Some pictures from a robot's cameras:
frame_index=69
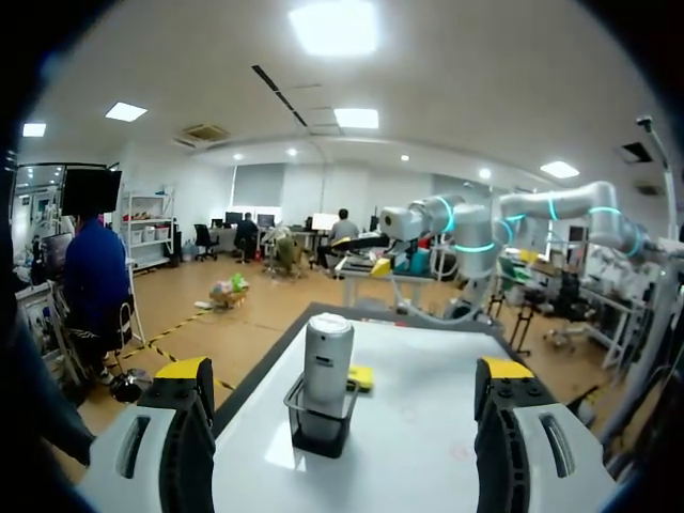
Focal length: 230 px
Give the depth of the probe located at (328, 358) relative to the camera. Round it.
0.2 m
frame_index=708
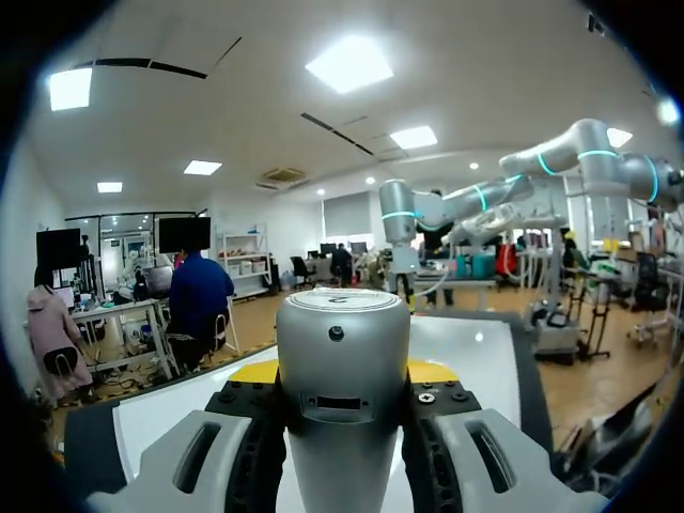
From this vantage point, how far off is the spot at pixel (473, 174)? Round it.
4.2 m
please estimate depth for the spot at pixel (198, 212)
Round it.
4.7 m
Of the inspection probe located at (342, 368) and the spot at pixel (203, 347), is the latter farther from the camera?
yes
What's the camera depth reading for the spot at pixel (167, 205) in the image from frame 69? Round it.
3.5 m
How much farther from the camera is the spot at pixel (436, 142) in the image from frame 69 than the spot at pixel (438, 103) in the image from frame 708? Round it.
1.3 m
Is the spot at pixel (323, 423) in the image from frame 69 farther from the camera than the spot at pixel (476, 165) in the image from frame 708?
no
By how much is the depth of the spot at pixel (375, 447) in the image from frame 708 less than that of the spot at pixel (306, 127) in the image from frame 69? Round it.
3.2 m
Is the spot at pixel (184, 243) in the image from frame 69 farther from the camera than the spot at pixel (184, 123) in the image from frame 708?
yes
